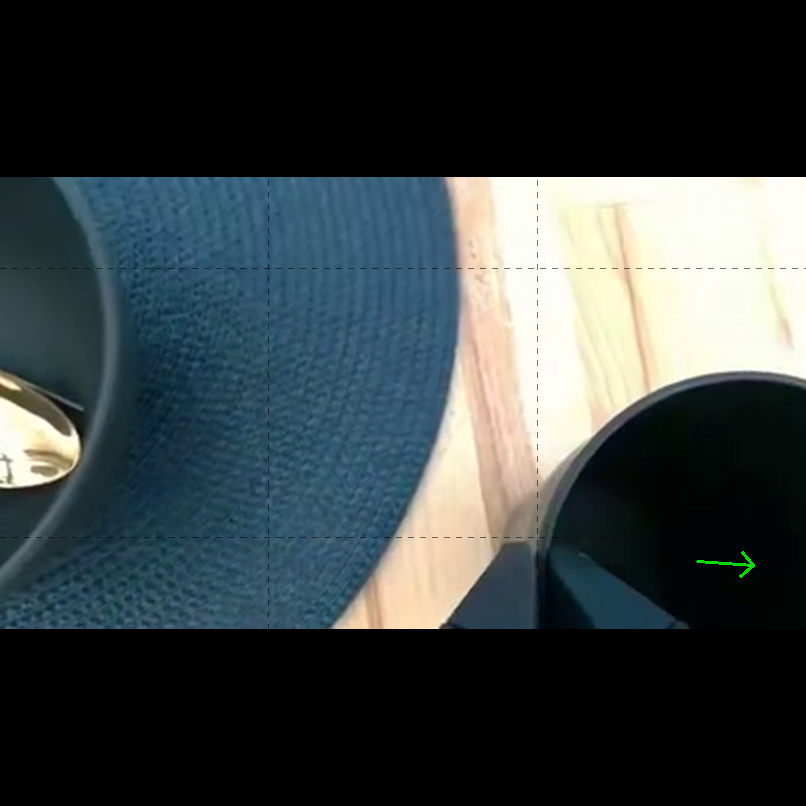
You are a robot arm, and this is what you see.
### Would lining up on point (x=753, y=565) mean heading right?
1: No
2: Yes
2: Yes

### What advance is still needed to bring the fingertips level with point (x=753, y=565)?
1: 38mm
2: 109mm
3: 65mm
1: 38mm

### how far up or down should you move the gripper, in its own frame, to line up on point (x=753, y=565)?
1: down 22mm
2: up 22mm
1: down 22mm

